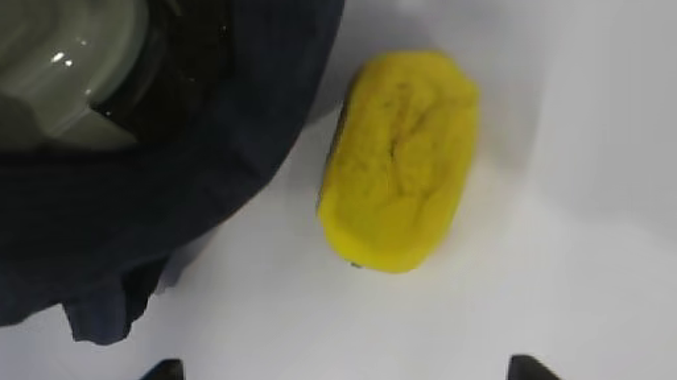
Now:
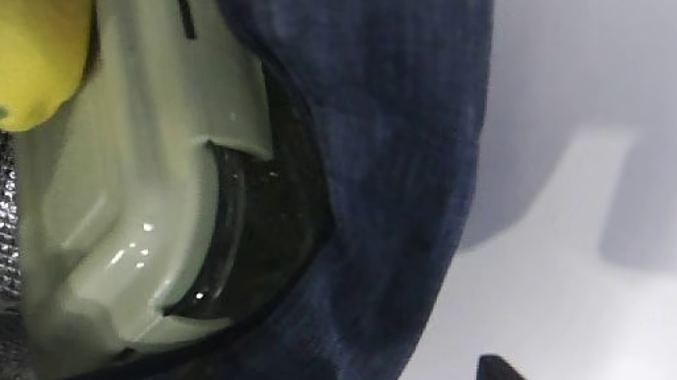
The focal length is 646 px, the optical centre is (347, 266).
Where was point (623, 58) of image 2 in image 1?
out of view
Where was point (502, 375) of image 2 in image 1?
on the gripper
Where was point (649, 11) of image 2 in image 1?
out of view
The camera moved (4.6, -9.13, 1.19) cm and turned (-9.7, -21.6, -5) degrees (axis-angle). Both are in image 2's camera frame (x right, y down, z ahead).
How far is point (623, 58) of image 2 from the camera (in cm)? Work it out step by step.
Same point in image 1: out of view, so can't triangulate
Depth by eye ≈ 17.1 cm
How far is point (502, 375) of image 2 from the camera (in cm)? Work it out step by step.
Same point in image 1: it moves with the camera, so can't triangulate
Depth by eye ≈ 10.7 cm
